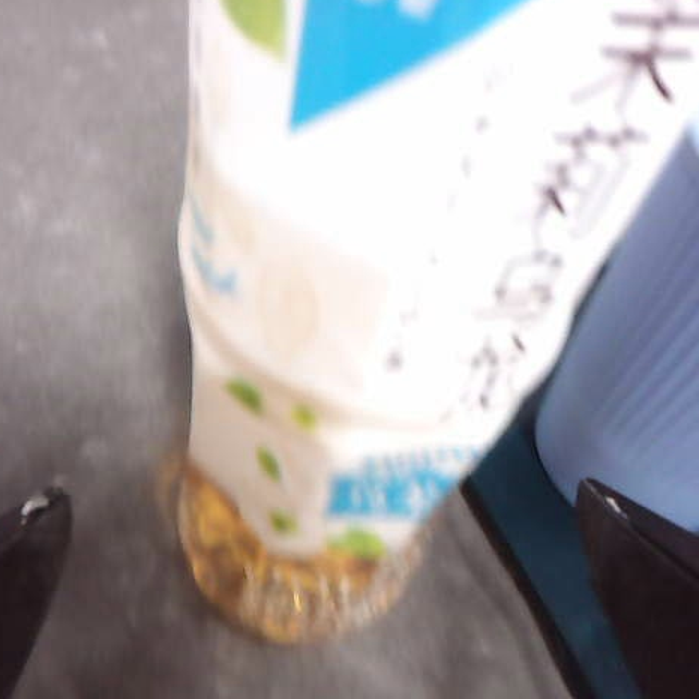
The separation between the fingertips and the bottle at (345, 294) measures 57 mm.
